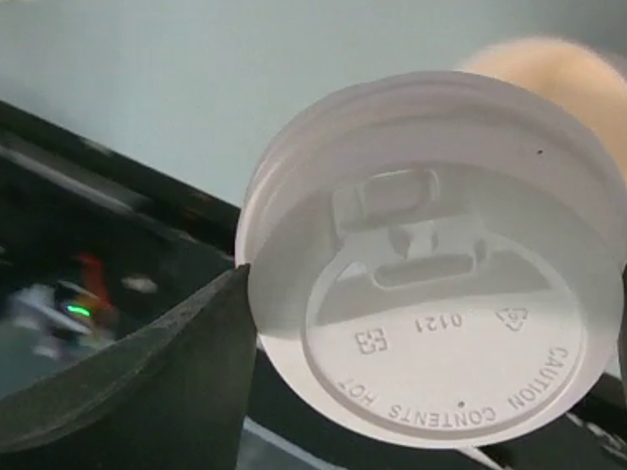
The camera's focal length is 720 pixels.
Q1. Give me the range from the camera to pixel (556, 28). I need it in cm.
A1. Roughly 34.1 cm from the viewpoint.

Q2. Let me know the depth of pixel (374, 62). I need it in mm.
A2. 404 mm or so.

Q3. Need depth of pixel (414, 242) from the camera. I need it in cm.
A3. Pixel (414, 242) sits about 12.9 cm away.

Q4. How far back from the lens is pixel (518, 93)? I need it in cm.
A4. Maybe 13.1 cm.

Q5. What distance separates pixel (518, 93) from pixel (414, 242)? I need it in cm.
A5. ~3.5 cm

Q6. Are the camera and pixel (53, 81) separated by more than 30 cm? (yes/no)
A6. yes

